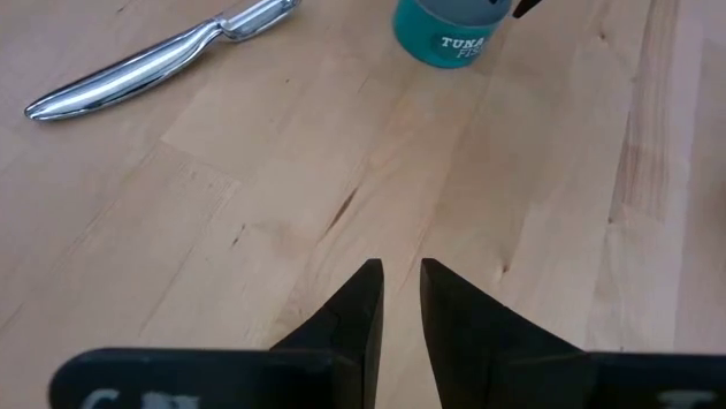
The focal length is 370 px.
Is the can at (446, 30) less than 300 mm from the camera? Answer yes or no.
yes
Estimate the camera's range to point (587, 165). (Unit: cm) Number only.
22.3
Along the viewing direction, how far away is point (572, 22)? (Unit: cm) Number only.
26.8
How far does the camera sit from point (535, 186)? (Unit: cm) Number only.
21.2
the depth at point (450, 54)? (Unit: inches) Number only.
8.8
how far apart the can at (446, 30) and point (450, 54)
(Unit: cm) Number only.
1.7
